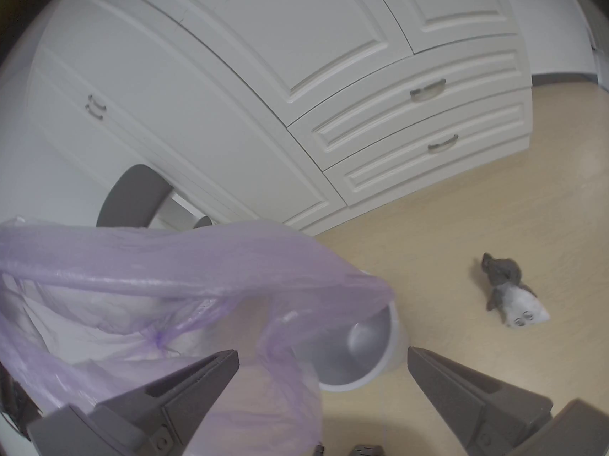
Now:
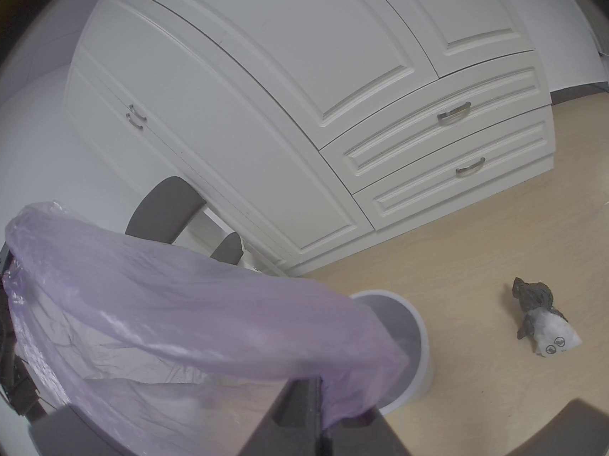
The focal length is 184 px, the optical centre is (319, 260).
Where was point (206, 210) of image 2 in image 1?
[174, 196]
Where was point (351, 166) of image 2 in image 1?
[320, 143]
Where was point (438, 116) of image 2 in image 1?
[411, 93]
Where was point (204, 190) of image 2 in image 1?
[170, 175]
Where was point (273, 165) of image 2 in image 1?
[240, 145]
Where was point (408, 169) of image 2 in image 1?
[380, 145]
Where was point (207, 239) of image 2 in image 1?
[178, 225]
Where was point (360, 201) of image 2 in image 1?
[331, 178]
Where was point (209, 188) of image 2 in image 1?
[175, 173]
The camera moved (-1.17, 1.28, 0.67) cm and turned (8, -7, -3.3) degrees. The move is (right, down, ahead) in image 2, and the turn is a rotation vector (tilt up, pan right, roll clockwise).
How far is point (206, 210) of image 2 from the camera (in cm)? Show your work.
In image 1: (174, 196)
Lens distortion: too large to triangulate
Depth ≈ 65.4 cm
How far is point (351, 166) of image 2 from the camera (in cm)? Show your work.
In image 1: (320, 143)
Lens distortion: too large to triangulate
Depth ≈ 52.9 cm
